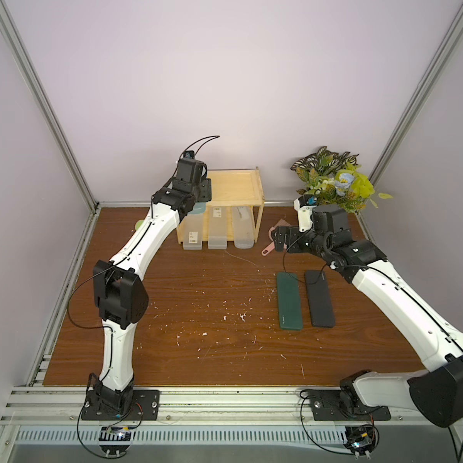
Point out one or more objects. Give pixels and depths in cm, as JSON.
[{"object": "clear rounded pencil case", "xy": [242, 217], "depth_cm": 114.6}, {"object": "clear middle pencil case", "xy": [217, 217], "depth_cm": 113.4}, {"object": "dark green pencil case", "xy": [289, 298], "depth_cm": 94.7}]
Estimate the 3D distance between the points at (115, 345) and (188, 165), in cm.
43.1
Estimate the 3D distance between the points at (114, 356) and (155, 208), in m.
0.33
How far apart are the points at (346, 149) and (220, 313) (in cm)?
75.4
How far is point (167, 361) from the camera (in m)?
0.83
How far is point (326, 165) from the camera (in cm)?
102.6
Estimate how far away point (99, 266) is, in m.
0.53
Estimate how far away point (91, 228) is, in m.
1.18
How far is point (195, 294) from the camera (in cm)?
95.6
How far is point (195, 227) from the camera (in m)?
1.13
